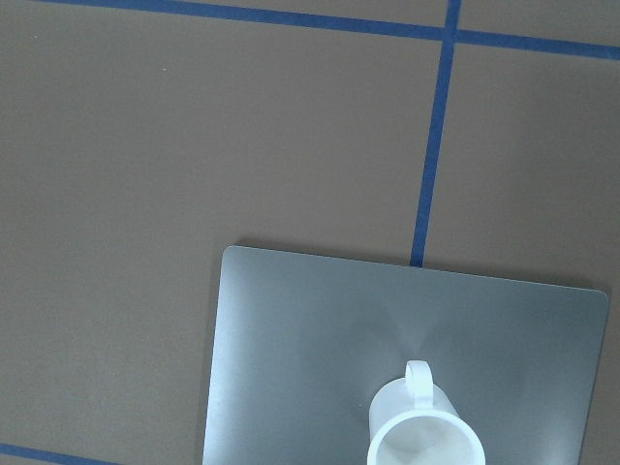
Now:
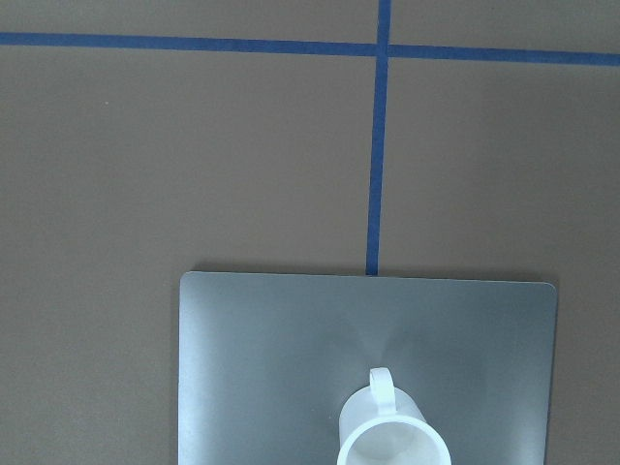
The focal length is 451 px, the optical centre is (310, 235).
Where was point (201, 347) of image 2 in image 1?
[237, 321]
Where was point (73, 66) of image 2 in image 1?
[134, 30]
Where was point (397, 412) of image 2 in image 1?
[434, 407]
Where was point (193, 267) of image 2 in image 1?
[236, 242]
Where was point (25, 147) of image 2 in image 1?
[81, 108]
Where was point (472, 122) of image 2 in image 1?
[537, 117]
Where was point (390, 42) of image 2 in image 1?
[458, 26]
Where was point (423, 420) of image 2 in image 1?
[460, 418]
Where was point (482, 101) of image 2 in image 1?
[550, 95]
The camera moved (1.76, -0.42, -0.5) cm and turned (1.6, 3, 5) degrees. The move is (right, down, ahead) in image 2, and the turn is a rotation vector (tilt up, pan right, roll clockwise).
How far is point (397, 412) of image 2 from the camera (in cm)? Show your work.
Same point in image 1: (434, 407)
Lens distortion: small
Without the rotation = (434, 407) rotated by (-1.6, -3, -5) degrees = (425, 409)
Disparity in x = 425 - 397 = 28 px
Pixels from centre = 425 - 310 = 115 px
Depth = (focal length × move right - pixels from centre × move ahead) / disparity = (451 × 1.76 - 115 × (-0.5)) / 28 = (793.76 - (-57.5)) / 28 = 851.26 / 28 = 30.4 cm
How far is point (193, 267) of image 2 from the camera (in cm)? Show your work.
Same point in image 1: (236, 242)
Lens distortion: small
Without the rotation = (236, 242) rotated by (-1.6, -3, -5) degrees = (213, 262)
Disparity in x = 213 - 193 = 20 px
Pixels from centre = 213 - 310 = -97 px
Depth = (focal length × move right - pixels from centre × move ahead) / disparity = (451 × 1.76 - (-97) × (-0.5)) / 20 = (793.76 - 48.5) / 20 = 745.26 / 20 = 37.3 cm
